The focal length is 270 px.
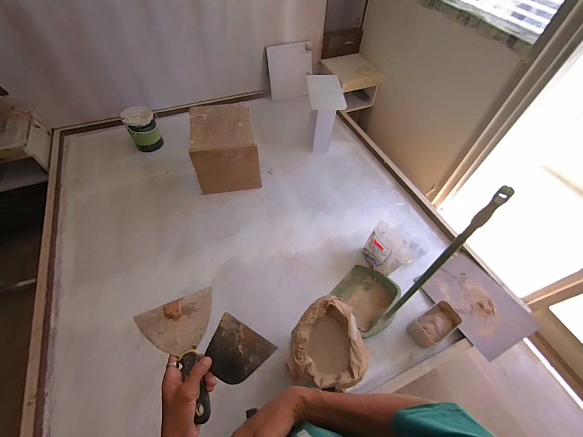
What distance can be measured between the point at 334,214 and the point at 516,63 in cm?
104.5

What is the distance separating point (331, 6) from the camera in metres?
1.890

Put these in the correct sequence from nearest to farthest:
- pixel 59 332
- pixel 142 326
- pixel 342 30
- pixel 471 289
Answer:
pixel 142 326
pixel 59 332
pixel 471 289
pixel 342 30

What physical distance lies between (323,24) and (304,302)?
194.7 cm

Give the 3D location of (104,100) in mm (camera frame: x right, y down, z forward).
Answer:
(-1239, -781, 1755)

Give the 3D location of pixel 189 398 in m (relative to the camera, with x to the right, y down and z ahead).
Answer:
(-0.153, 0.268, 0.396)

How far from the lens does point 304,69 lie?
1991 millimetres

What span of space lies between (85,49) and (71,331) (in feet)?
5.186

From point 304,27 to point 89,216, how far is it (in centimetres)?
182.6

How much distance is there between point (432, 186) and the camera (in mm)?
1851

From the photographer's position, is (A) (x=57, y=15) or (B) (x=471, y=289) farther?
(A) (x=57, y=15)

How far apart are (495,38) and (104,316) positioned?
211.5cm

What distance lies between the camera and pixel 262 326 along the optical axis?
3.530ft

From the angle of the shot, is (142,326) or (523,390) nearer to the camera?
(142,326)

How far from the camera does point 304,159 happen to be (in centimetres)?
171.1

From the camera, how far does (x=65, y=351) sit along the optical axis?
981 mm

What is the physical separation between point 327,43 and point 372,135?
81.0 cm

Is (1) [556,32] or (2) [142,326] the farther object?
(1) [556,32]

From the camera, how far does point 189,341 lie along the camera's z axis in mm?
476

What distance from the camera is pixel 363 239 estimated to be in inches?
51.82

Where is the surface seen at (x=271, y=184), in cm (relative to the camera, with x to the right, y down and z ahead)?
(-11.6, -19.8, 153.3)

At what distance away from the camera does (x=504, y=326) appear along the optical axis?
3.628 feet

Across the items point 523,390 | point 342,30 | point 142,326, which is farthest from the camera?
point 342,30
